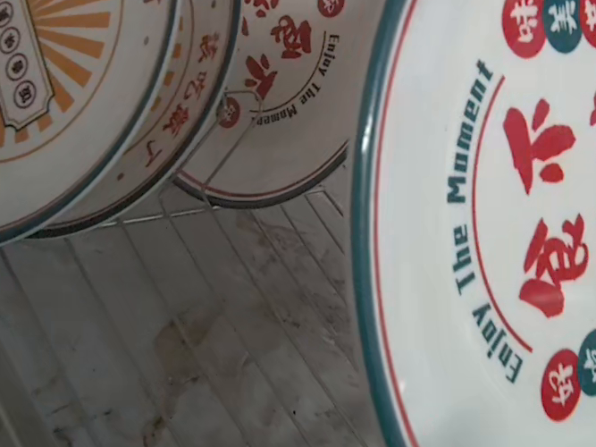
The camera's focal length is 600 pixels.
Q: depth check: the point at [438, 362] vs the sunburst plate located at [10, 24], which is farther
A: That would be the sunburst plate located at [10, 24].
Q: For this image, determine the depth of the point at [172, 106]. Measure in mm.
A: I'd estimate 271 mm.
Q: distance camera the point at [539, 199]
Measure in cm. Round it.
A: That's 15 cm.
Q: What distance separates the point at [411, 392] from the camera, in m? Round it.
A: Estimated at 0.12 m.
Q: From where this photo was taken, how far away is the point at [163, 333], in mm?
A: I'd say 341 mm.
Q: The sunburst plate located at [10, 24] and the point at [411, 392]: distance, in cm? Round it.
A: I'd say 24 cm.
